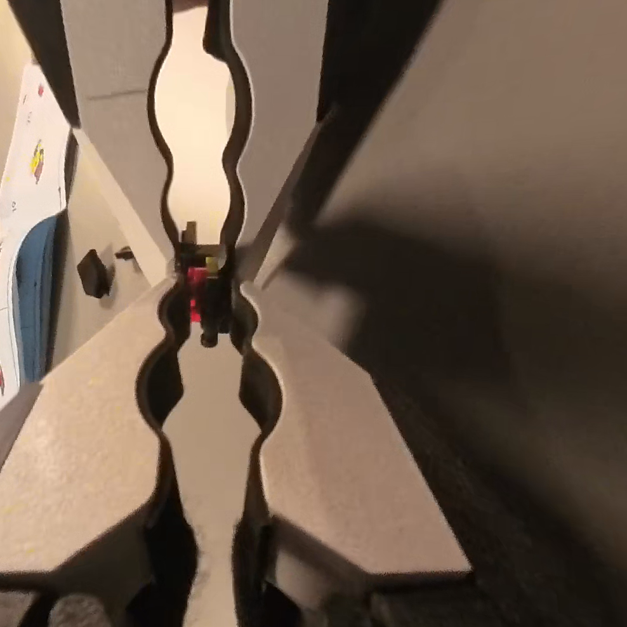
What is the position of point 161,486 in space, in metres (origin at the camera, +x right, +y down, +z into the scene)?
(-0.023, 0.026, 0.071)

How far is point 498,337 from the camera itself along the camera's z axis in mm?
126

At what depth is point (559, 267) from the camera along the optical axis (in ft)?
0.40

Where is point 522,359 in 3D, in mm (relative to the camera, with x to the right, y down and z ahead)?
(43, 11, 122)

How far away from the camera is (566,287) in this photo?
4.74 inches

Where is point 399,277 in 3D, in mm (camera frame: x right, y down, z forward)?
(21, -9, 143)

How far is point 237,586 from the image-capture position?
0.505 ft

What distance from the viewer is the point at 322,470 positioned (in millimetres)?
79

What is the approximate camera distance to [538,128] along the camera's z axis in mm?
131

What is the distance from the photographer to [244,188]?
14.6 cm

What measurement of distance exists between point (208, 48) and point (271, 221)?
0.186 ft

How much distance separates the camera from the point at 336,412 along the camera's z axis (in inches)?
3.58

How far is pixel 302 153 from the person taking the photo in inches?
5.84
